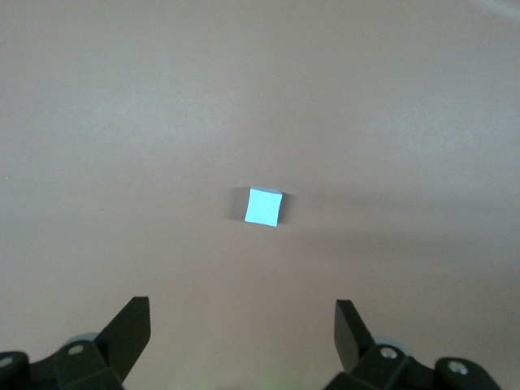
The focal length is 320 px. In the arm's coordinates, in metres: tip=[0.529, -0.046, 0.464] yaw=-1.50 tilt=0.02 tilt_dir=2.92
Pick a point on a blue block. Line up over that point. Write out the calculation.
Blue block: pixel (265, 207)
Spot straight below the gripper: (258, 208)
Error right in the image ≈ 0.012 m
Error up in the image ≈ 0.002 m
Image right, in the arm's axes = (cos(yaw), sin(yaw)) = (cos(-1.50), sin(-1.50)) = (0.071, -0.997)
Image up, in the arm's axes = (-sin(yaw), cos(yaw)) = (0.997, 0.071)
Move = error right * image right + error up * image up = 0.012 * (0.071, -0.997) + 0.002 * (0.997, 0.071) = (0.003, -0.012) m
Target = tip + move = (0.529, -0.046) + (0.003, -0.012) = (0.532, -0.058) m
Length of the move = sqrt(0.003^2 + (-0.012)^2) = 0.012 m
Lined up to begin with (within 0.02 m)? 0.012 < 0.02, so yes
